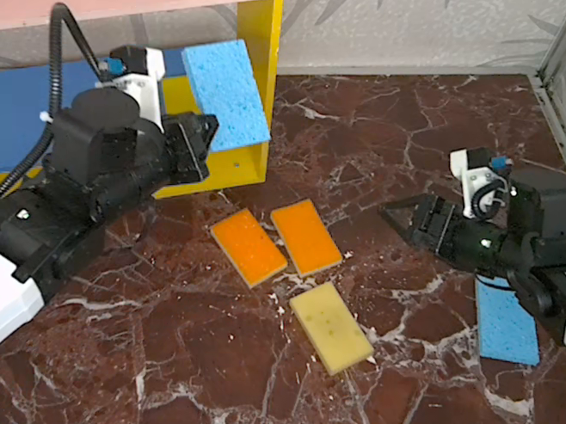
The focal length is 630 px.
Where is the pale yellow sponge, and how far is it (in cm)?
(323, 320), 90.2 cm
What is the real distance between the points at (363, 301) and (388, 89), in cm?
45.0
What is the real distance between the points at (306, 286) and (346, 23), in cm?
51.3
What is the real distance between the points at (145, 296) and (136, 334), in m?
0.06
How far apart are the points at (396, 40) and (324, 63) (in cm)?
14.5
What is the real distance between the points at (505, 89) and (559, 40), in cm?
13.4
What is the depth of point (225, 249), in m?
0.98
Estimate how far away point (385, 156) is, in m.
1.11
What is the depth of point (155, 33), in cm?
121.2
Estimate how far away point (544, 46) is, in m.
1.24
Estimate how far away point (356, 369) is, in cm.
87.5
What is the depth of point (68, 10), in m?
0.57
